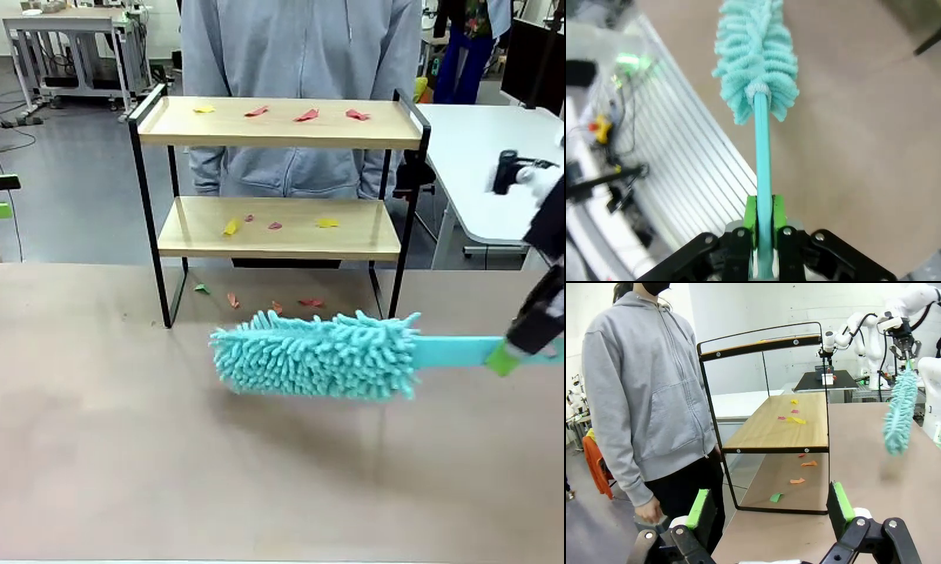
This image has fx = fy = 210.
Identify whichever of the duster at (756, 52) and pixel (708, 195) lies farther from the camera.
pixel (708, 195)
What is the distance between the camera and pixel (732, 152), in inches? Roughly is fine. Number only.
22
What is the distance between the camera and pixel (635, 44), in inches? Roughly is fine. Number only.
23
